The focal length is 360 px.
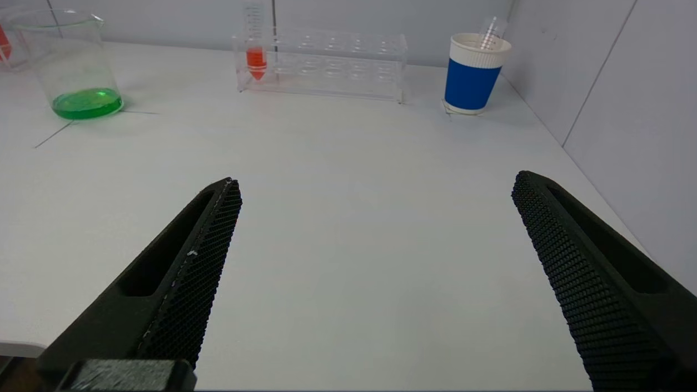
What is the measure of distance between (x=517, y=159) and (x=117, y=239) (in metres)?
0.41

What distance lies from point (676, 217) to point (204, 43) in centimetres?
71.7

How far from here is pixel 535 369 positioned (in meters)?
0.22

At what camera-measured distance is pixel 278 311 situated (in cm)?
24.3

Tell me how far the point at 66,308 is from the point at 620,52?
20.75 inches

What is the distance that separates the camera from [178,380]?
0.199 ft

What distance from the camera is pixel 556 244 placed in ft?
0.31

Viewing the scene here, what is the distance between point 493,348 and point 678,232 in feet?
0.64

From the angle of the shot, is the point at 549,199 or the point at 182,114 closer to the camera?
the point at 549,199

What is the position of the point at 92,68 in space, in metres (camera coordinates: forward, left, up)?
(0.414, 0.294, 0.146)

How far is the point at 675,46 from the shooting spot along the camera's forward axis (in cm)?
30.4

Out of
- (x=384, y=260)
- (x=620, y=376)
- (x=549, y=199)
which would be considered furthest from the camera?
(x=384, y=260)

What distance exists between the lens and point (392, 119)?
480 millimetres

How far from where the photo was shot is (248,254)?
281mm

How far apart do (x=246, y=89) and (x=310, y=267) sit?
0.35m

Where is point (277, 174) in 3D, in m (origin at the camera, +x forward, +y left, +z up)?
(0.367, 0.072, 0.021)

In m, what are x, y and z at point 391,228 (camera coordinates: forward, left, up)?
(0.314, -0.037, -0.029)

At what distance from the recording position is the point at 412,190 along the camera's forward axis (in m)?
0.36

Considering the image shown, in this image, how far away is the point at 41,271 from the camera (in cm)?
25.7

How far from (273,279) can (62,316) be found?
5.28 inches

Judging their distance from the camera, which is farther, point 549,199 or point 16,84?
point 16,84

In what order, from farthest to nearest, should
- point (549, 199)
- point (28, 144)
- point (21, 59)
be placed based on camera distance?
point (21, 59), point (28, 144), point (549, 199)

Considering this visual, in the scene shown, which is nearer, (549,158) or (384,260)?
(384,260)
